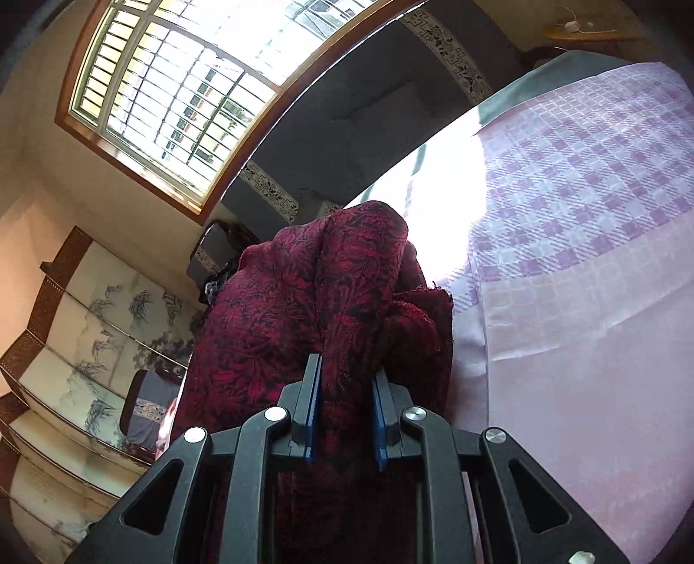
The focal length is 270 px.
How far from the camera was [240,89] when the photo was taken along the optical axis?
1112mm

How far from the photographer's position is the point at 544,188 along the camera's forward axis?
14.0 centimetres

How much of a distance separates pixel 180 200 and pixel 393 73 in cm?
152.1

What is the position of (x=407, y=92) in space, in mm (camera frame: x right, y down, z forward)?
(232, -745, 762)

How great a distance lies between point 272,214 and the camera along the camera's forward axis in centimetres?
130.6

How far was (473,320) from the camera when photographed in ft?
0.49

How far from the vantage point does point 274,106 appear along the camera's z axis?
1.03 meters

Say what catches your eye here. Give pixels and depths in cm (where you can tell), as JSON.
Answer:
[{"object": "painted folding screen", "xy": [87, 339]}, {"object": "lilac checked cloth", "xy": [586, 217]}, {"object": "dark sofa", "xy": [369, 122], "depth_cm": 86.5}]

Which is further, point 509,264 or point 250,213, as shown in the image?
point 250,213

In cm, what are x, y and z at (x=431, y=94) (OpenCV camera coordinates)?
(32.5, -74.9, 75.7)

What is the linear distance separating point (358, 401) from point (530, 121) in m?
0.29

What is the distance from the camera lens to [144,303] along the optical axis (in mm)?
1727

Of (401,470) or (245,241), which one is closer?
(401,470)

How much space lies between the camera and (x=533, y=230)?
13.7 cm

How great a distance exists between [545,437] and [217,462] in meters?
0.13

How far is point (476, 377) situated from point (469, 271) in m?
0.08

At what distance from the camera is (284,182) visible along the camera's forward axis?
117.6cm

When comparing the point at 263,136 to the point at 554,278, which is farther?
the point at 263,136
